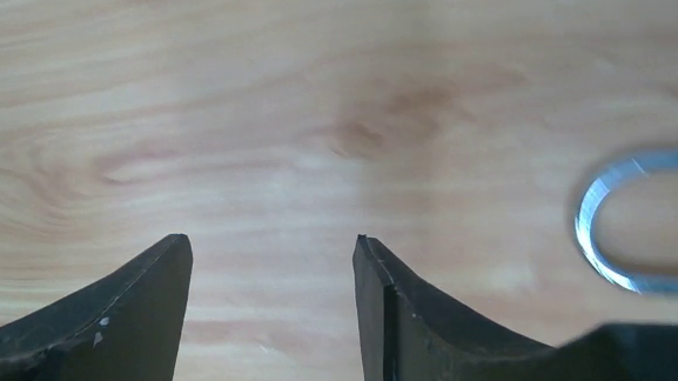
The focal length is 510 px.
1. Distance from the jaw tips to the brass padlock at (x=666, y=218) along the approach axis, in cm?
3.3
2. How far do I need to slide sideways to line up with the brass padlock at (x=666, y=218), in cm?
right by 15.3
